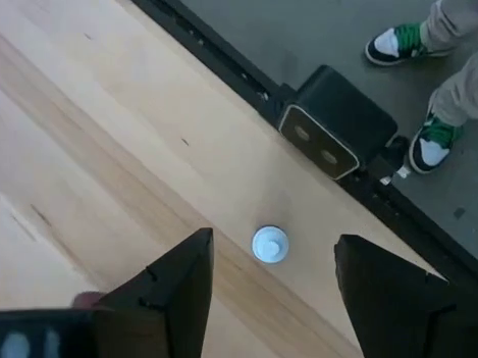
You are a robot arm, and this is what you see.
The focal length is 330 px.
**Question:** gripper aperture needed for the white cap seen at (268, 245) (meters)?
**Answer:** I'd estimate 0.021 meters.

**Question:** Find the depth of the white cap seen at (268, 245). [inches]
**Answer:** That's 7.5 inches.

